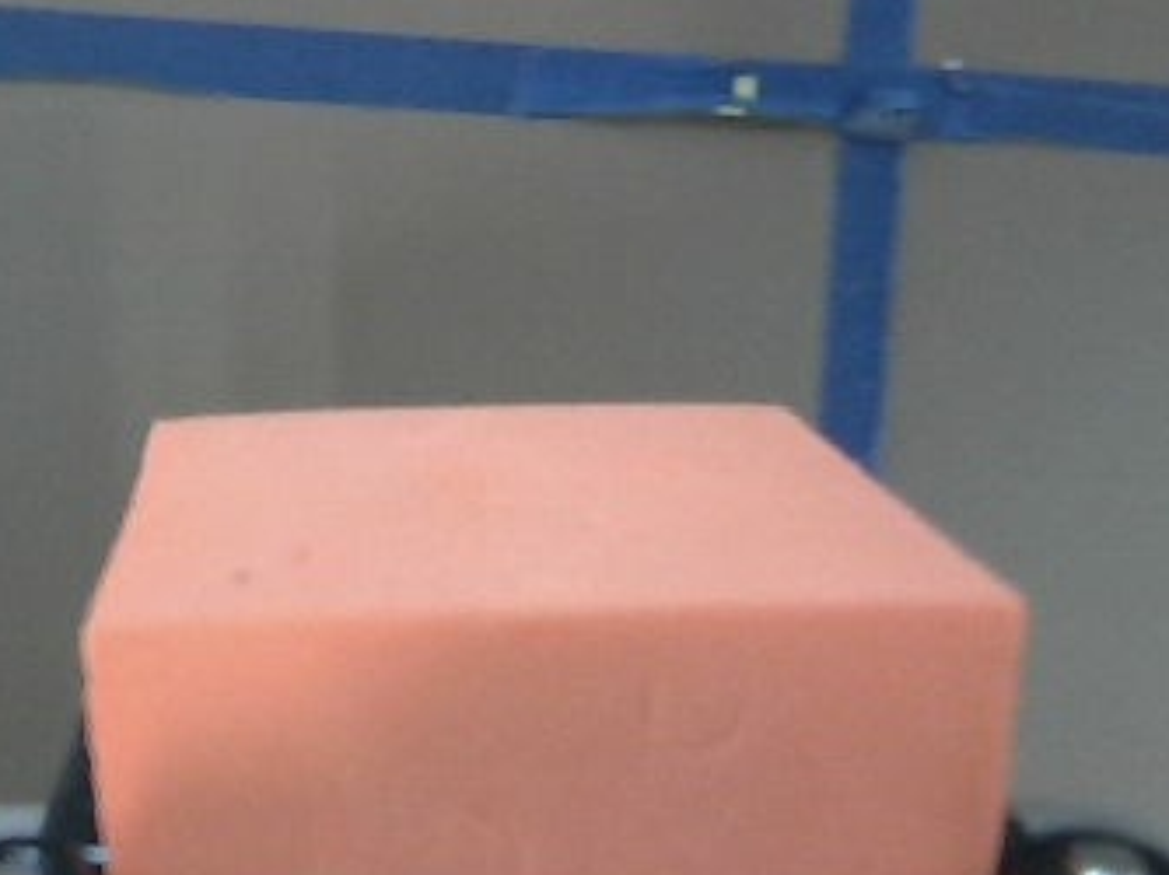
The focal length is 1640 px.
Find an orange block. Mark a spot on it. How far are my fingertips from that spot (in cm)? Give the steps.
Where the fingertips would meet: pixel (493, 724), depth ≈ 15.9 cm
Orange block: pixel (551, 750), depth ≈ 11.3 cm
Ahead = object depth − fingertip depth = 11.3 − 15.9 = -4.6 cm
Right of the fingertips ≈ 0.1 cm
Down from the fingertips ≈ -0.9 cm
Straight-line distance = √(ahead² + right² + down²) = √((-4.6)² + 0.1² + (-0.9)²) = 4.7 cm
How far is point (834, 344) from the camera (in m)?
0.23
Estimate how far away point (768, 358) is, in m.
0.23
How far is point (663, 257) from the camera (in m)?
0.23
